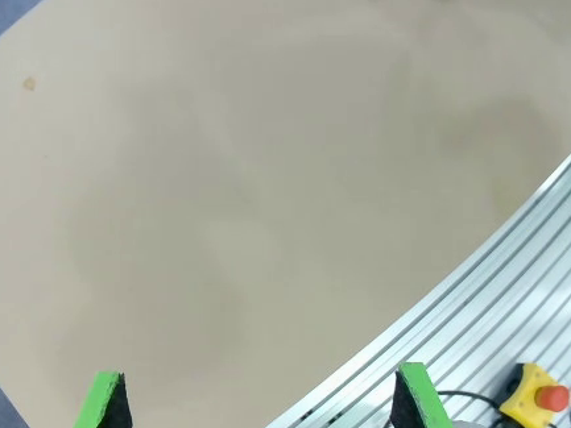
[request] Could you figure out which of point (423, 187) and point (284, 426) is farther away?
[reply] Point (284, 426)
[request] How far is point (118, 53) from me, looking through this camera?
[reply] Approx. 53.4 cm
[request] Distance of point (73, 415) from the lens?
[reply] Approx. 47.5 cm
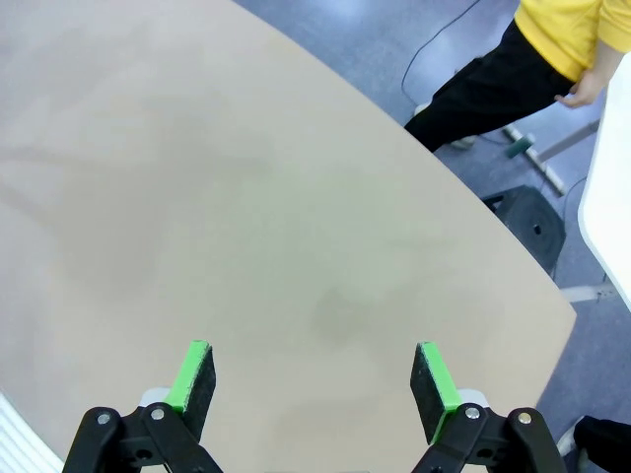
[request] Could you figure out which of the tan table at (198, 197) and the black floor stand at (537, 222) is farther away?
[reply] The black floor stand
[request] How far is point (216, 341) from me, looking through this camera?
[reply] Approx. 34.7 cm
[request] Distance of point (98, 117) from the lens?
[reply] Approx. 36.5 cm
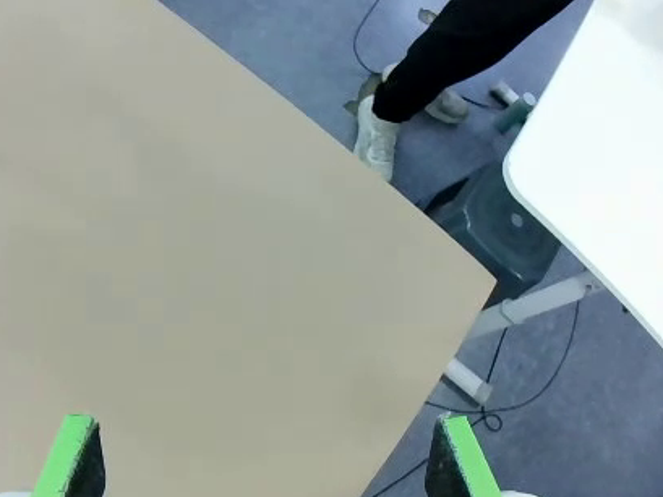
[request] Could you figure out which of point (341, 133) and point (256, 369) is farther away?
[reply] Point (341, 133)
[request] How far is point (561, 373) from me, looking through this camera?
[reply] Approx. 178.6 cm
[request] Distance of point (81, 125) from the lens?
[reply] Approx. 62.8 cm
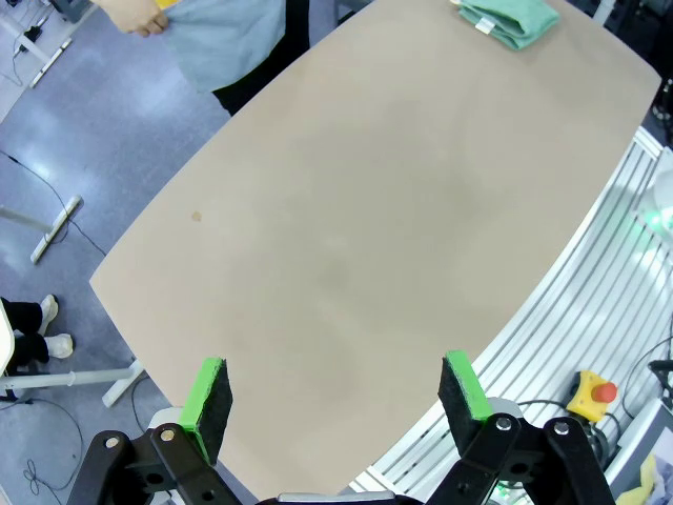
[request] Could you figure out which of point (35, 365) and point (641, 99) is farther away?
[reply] Point (35, 365)
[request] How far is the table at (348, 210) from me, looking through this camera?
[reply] Approx. 60.4 cm
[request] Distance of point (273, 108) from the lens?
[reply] Approx. 66.6 cm
